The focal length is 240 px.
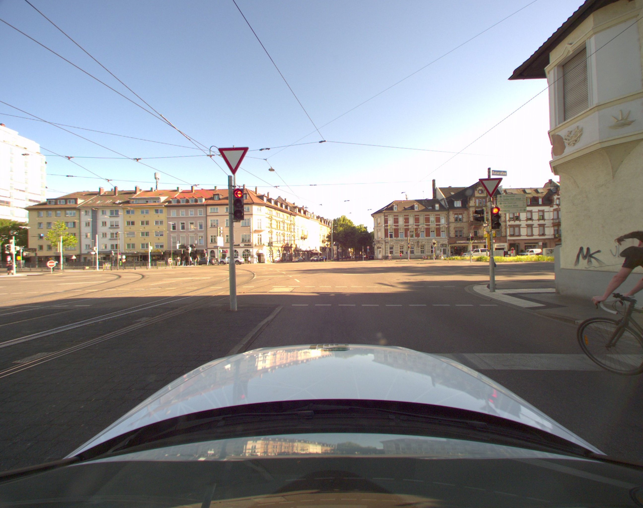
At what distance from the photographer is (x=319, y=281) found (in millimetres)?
12588

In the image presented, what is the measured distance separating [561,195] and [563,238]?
51.1 inches

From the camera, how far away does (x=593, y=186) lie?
21.7 feet

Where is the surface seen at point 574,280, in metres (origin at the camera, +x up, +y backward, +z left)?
(-0.82, -7.10, -7.34)

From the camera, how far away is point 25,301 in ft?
27.5

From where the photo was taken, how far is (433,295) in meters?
8.55

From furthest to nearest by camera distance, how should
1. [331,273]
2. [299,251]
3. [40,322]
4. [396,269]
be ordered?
[299,251]
[396,269]
[331,273]
[40,322]

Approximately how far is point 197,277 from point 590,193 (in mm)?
18747

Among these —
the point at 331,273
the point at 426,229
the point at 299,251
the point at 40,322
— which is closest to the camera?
the point at 40,322

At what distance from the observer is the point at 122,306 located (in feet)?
23.2

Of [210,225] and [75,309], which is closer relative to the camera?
[75,309]

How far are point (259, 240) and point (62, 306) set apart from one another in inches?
2064

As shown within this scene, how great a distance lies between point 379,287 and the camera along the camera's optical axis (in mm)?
10676

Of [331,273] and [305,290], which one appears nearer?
[305,290]

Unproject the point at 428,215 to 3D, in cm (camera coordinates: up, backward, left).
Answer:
(881, -5741, -2434)

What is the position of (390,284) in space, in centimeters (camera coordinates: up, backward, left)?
(-149, -1137, -303)

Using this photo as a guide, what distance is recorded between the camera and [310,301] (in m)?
7.55

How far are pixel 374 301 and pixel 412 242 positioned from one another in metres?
53.5

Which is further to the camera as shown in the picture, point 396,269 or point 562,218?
point 396,269

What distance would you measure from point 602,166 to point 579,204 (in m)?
1.12

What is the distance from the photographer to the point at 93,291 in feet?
34.8

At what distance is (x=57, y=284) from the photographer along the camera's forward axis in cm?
1494

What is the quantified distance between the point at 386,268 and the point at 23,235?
311ft
